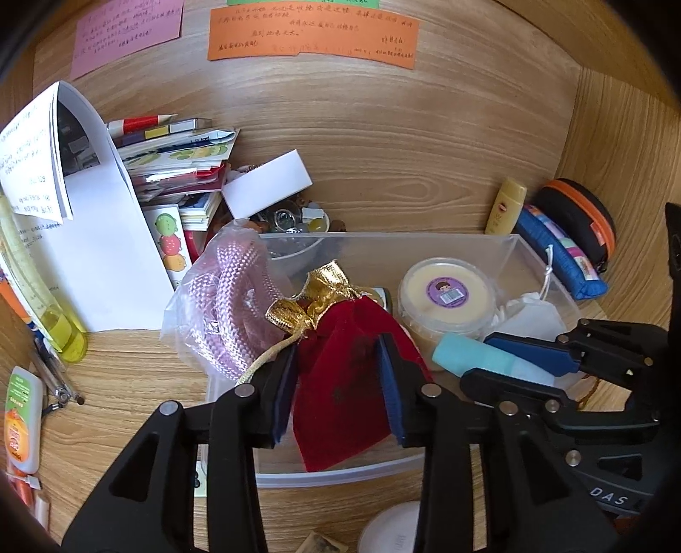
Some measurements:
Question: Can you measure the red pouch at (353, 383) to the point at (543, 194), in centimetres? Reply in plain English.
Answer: The distance of the red pouch at (353, 383) from the point at (543, 194) is about 41.6 cm.

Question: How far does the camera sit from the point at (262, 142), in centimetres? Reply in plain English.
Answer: From where the picture was taken, the point at (262, 142) is about 23.3 cm away.

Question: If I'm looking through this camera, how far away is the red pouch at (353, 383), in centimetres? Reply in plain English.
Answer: From where the picture was taken, the red pouch at (353, 383) is about 10.0 cm away.

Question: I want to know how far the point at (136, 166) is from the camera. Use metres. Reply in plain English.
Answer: Seen from the camera, the point at (136, 166) lies at a depth of 0.126 m.

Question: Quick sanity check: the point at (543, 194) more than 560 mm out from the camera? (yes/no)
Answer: no

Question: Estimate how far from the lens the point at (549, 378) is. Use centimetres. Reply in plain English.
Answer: The range from the camera to the point at (549, 378) is 9.3 cm.

